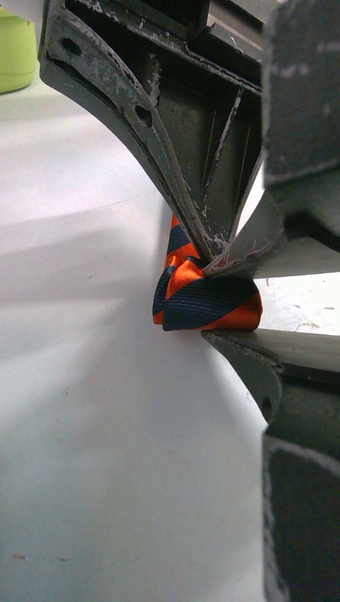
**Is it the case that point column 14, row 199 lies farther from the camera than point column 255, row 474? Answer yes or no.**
yes

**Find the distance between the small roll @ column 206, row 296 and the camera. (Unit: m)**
Looking through the camera, the small roll @ column 206, row 296 is about 0.122 m away.

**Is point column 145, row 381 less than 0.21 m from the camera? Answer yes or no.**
yes

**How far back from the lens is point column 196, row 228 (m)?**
The camera is separated from point column 196, row 228 by 0.151 m.

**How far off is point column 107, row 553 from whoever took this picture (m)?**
In camera coordinates, point column 107, row 553 has a depth of 0.102 m.

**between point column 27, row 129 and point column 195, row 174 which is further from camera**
Comparing point column 195, row 174 and point column 27, row 129, the more distant object is point column 27, row 129.

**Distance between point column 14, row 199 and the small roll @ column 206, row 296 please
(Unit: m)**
A string stretched from point column 14, row 199 to the small roll @ column 206, row 296 would measure 0.192 m.

